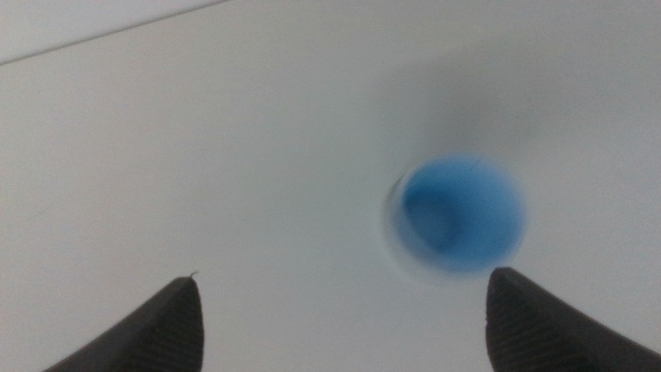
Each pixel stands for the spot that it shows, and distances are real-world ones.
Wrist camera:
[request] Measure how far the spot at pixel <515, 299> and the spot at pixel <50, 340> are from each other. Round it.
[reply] ~34 cm.
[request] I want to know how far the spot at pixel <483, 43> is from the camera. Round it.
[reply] ~36 cm.
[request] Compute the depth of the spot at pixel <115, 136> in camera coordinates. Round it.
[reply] ~35 cm.
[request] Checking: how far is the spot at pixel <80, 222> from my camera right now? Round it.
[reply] ~34 cm.
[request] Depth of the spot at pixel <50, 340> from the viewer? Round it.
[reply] ~33 cm.
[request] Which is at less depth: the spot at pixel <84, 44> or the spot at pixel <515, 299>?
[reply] The spot at pixel <515, 299>.
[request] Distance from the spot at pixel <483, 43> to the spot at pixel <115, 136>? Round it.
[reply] ~29 cm.
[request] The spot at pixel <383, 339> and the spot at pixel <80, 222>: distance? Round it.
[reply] ~24 cm.
